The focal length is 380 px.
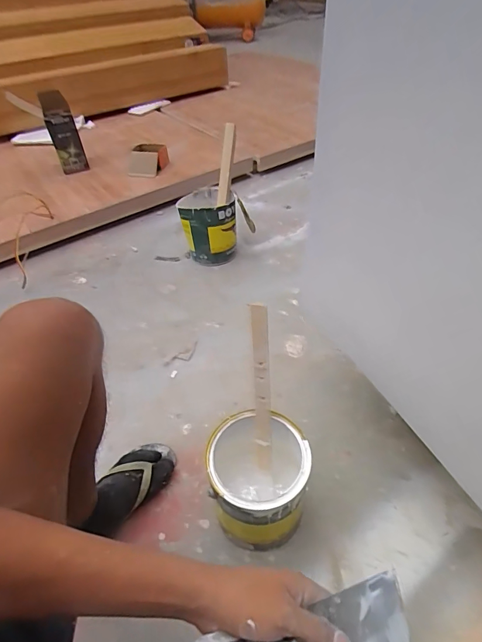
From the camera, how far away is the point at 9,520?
32.7cm

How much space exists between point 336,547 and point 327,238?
751mm

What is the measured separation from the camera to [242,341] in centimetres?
105.8

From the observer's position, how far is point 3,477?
383 mm

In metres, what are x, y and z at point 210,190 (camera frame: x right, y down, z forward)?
(-0.104, -0.443, 1.309)

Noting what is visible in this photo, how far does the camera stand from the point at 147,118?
2481 millimetres

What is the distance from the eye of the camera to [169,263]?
4.478ft

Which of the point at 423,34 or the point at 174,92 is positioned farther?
the point at 174,92

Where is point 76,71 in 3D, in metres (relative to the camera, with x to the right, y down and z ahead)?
(-0.971, -1.480, 2.278)

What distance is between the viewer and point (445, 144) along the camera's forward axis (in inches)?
31.00

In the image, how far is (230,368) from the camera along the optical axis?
0.999 m

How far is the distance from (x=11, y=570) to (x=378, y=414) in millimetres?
754

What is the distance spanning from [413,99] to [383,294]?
558 mm

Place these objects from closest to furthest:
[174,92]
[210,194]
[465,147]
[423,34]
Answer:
[423,34] < [465,147] < [210,194] < [174,92]

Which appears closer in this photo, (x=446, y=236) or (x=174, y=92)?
(x=446, y=236)

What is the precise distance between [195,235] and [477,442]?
41.20 inches

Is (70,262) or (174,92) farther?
(174,92)

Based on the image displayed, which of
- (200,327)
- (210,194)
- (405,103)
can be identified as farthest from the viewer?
(210,194)

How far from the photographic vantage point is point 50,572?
32.2cm

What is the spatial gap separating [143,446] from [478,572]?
661 millimetres

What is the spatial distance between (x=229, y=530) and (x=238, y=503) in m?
0.149

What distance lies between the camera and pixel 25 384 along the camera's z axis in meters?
0.387

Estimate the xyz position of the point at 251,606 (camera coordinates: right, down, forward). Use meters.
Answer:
(0.009, 0.245, 0.330)
